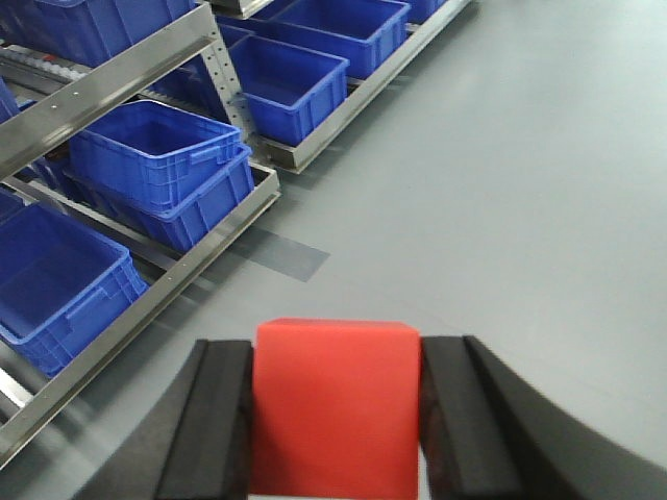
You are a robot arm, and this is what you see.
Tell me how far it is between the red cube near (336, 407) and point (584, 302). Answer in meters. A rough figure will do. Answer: 1.3 m
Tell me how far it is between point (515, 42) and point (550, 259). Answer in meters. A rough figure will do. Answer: 1.2 m
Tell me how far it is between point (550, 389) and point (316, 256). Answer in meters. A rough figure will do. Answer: 0.8 m
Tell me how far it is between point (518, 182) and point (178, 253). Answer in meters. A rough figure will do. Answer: 1.1 m
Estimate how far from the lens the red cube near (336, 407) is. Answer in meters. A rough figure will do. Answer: 0.1 m
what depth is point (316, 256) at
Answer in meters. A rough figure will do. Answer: 1.7 m
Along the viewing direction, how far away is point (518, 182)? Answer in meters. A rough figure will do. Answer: 1.7 m
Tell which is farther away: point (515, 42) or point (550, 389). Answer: point (515, 42)
